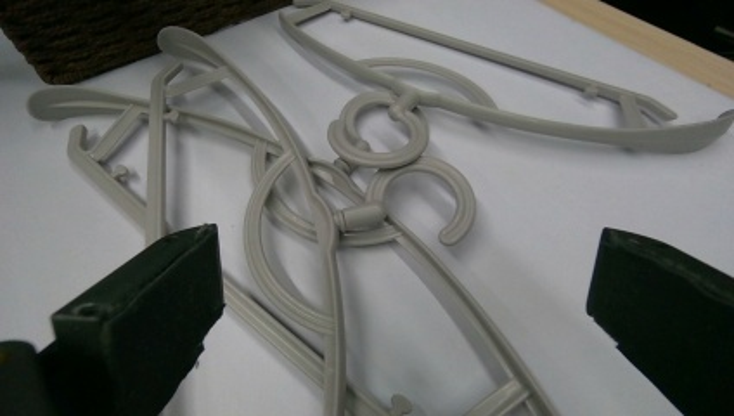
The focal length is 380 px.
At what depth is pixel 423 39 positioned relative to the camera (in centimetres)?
35.1

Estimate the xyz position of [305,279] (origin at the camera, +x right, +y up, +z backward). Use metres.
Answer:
(-0.035, -0.042, -0.217)

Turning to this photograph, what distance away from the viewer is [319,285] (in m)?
0.215

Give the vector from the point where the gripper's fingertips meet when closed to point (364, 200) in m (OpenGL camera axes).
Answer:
(-0.010, 0.011, -0.132)

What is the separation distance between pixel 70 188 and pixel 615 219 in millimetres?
360

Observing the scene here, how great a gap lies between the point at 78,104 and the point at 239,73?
12.4 cm

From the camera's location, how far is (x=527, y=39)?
0.349 meters

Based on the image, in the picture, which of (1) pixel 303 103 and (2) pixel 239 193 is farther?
(1) pixel 303 103

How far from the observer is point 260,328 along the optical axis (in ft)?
0.657

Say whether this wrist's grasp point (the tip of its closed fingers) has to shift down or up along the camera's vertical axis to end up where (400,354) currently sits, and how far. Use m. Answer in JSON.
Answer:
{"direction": "down", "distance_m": 0.069}

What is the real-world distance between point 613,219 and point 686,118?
0.423 ft

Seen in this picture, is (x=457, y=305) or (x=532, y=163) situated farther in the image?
(x=532, y=163)

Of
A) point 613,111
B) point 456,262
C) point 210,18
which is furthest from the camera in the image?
point 210,18

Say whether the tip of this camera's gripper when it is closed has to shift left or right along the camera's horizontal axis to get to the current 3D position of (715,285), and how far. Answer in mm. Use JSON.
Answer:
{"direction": "right", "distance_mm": 51}

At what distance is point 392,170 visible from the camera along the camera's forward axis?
0.822 feet

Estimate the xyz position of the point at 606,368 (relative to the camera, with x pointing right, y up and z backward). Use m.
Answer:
(0.122, -0.081, -0.189)

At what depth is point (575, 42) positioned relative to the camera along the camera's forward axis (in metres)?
0.347

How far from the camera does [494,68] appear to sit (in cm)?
32.7

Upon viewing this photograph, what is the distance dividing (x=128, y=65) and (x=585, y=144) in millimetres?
378

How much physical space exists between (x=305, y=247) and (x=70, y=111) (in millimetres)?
223

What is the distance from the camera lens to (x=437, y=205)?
0.804ft

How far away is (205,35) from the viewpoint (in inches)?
13.58

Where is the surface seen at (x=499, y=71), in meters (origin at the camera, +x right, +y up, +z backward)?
(0.115, 0.117, -0.324)

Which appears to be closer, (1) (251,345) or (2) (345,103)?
(1) (251,345)

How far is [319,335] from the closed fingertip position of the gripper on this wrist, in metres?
0.112

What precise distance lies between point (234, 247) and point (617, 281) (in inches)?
7.88

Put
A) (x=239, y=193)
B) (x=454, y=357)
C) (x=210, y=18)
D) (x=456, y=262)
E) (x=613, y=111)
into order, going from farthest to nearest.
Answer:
(x=210, y=18) > (x=613, y=111) > (x=239, y=193) > (x=456, y=262) > (x=454, y=357)
